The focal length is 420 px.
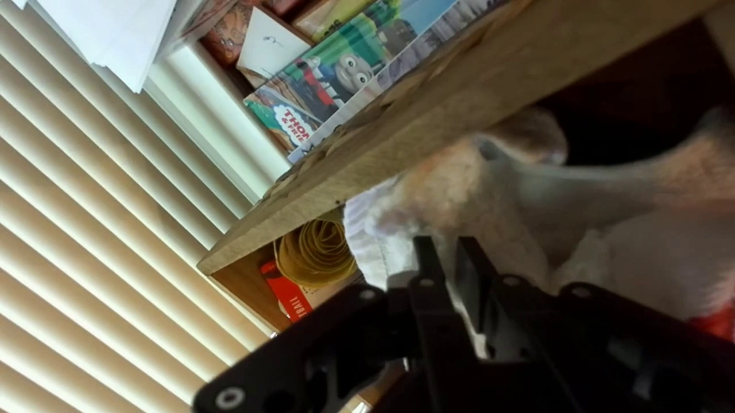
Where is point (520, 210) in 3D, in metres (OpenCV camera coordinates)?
(0.057, 0.000, 0.159)

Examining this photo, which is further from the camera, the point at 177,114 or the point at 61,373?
the point at 177,114

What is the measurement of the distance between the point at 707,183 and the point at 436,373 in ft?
0.33

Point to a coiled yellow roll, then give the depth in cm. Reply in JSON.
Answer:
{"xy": [316, 252], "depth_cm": 30.1}

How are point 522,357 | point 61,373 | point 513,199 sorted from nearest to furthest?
point 522,357 → point 513,199 → point 61,373

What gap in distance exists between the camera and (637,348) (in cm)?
10.4

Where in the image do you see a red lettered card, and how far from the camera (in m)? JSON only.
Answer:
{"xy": [286, 291], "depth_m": 0.302}

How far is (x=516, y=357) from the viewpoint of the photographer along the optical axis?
0.345 feet

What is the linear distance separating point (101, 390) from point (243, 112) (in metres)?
0.22

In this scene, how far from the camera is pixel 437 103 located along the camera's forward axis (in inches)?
4.05

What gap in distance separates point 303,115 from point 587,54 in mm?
248

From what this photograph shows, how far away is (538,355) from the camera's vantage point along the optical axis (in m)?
0.09

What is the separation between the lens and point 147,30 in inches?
9.15

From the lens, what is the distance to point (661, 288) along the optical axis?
0.13 metres

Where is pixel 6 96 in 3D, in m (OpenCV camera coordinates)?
(-0.236, -0.073, 0.274)

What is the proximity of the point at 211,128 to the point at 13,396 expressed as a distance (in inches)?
8.73

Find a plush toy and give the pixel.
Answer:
[448,183]

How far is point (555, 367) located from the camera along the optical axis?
0.280 feet

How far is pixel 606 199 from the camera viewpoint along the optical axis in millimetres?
139

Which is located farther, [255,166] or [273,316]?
[255,166]
